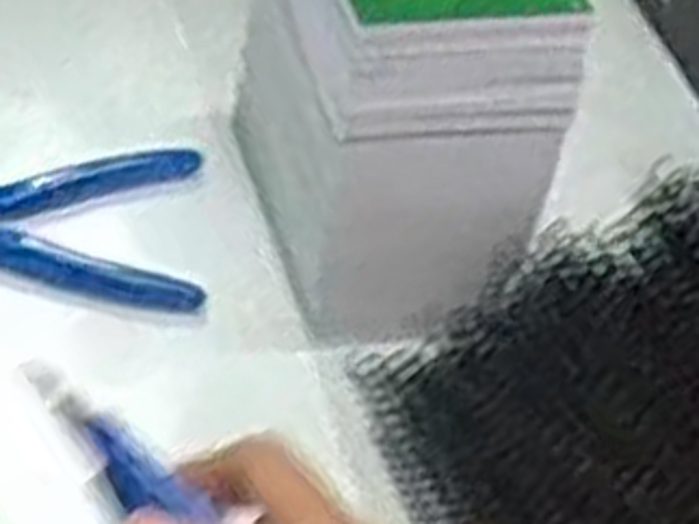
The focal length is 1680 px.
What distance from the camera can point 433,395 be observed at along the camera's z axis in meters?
0.57

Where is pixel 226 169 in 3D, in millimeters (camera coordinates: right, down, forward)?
(-49, -36, 668)

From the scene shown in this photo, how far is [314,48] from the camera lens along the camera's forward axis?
580 millimetres

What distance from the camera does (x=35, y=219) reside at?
0.63 m

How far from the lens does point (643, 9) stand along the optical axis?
78.0cm

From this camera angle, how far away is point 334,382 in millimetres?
597

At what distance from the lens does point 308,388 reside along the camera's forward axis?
59.6cm

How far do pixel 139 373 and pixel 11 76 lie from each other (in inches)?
7.27

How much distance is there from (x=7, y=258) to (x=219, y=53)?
0.517 feet

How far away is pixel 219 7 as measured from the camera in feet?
2.48

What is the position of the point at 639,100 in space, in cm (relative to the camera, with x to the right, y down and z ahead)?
(13.0, -7.2, 76.2)

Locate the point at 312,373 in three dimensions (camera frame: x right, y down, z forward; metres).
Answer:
(-0.013, 0.040, 0.599)

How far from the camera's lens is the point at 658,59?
0.76 m

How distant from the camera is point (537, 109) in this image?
561mm
